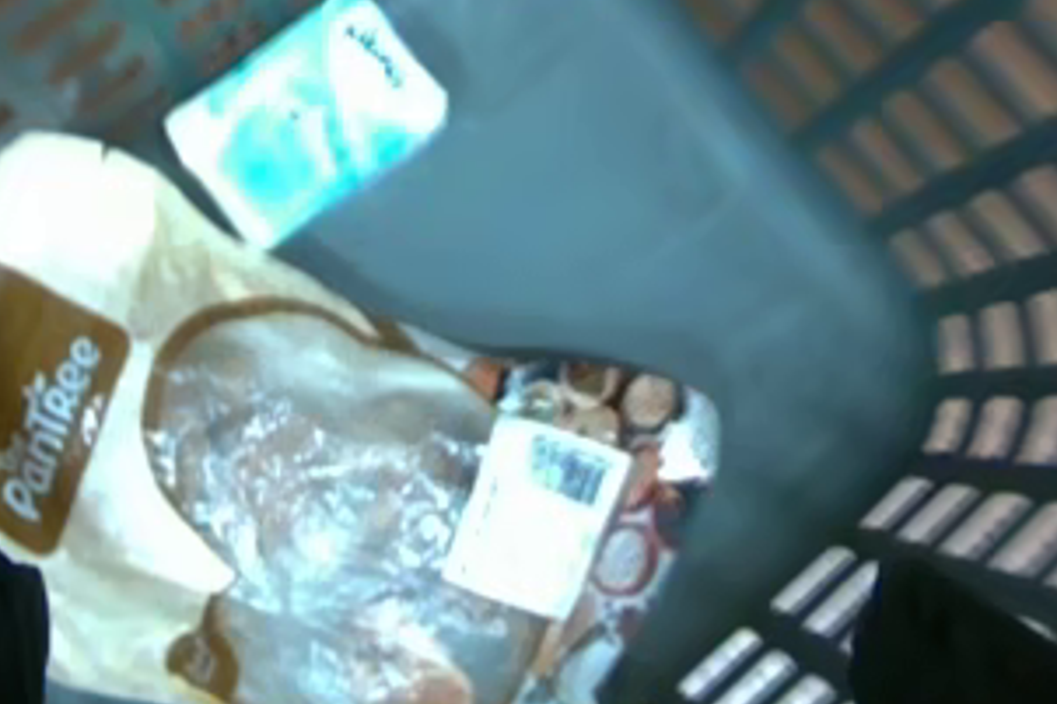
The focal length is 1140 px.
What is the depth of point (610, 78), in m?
0.380
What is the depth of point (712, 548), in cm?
34.9
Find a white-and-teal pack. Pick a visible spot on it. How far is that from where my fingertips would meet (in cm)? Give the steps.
Where the fingertips would meet: at (427, 609), depth ≈ 9.5 cm
White-and-teal pack: at (330, 103), depth ≈ 34.7 cm
Ahead = object depth − fingertip depth = 34.7 − 9.5 = 25.2 cm
Right of the fingertips ≈ -3.2 cm
Down from the fingertips ≈ -6.5 cm
Straight-line distance = √(ahead² + right² + down²) = √(25.2² + (-3.2)² + (-6.5)²) = 26.2 cm
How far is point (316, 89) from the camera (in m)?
0.347
